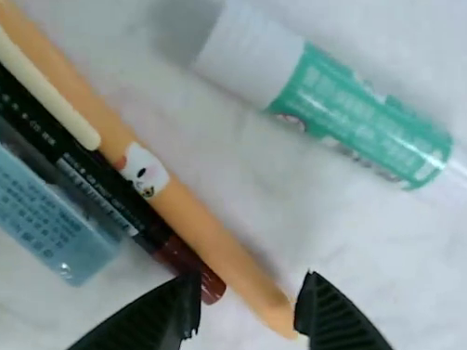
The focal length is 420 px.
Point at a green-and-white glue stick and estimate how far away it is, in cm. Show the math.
Position in the image: (251, 55)
Endpoints: (322, 141), (360, 78)
Size in pixels = sqrt((360 - 322)^2 + (141 - 78)^2) = 74 px
Physical size: about 1.9 cm
Depth = focal length * physical size / size in pixels = 420 * 1.9 / 74 = 10.8 cm
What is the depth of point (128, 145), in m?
0.111
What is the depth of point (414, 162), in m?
0.116
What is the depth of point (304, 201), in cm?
13.0
